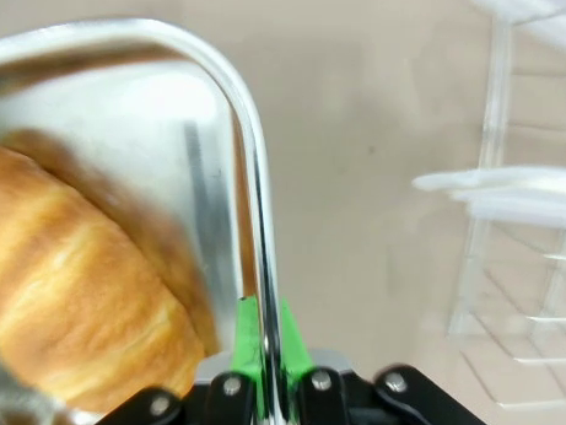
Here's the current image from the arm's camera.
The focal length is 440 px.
range to point column 472, row 259 = 13.6 inches.
point column 442, row 280 depth value = 13.7 inches.
depth at point column 34, row 21 = 11.8 inches.
sensor-to-point column 285, row 107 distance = 12.5 inches.
point column 321, row 253 distance to camera = 13.6 inches.
